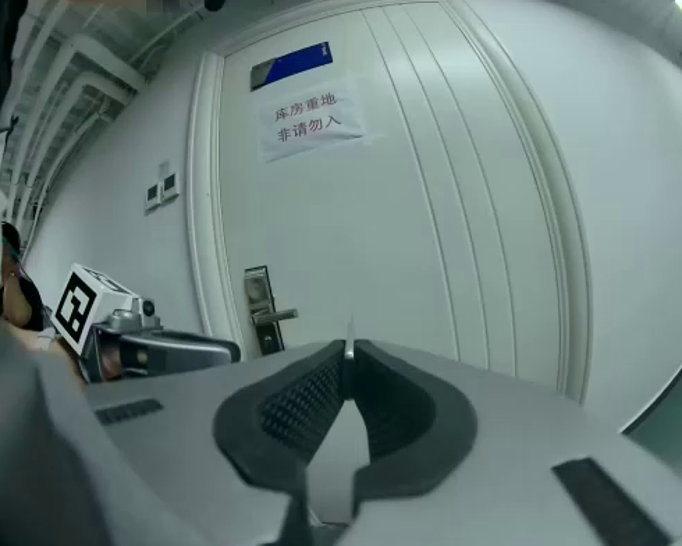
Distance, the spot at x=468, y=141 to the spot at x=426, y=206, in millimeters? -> 215 mm
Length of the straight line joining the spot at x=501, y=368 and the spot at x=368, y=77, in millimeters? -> 893 mm
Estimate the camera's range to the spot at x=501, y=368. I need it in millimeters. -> 445 mm
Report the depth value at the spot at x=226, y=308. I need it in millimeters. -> 596 mm
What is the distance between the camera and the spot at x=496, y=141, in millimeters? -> 395 mm
